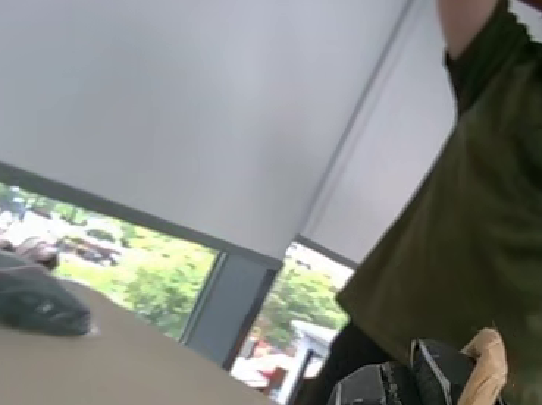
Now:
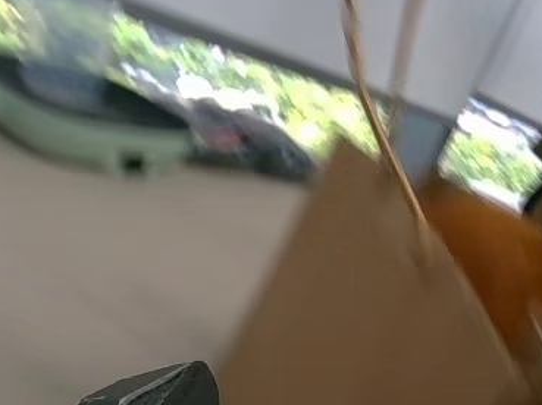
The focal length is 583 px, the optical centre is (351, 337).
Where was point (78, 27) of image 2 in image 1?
out of view
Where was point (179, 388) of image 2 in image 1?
on the gripper
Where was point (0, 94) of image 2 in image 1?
out of view
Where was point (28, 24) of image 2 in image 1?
out of view
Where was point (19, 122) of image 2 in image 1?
out of view
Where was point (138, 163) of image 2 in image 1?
out of view
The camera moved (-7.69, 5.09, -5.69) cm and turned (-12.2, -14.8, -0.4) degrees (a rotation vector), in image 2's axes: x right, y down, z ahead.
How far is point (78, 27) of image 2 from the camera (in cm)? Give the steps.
In image 1: out of view, so can't triangulate
Depth ≈ 49.5 cm
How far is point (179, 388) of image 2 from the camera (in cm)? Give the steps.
In image 1: it moves with the camera, so can't triangulate
Depth ≈ 8.3 cm
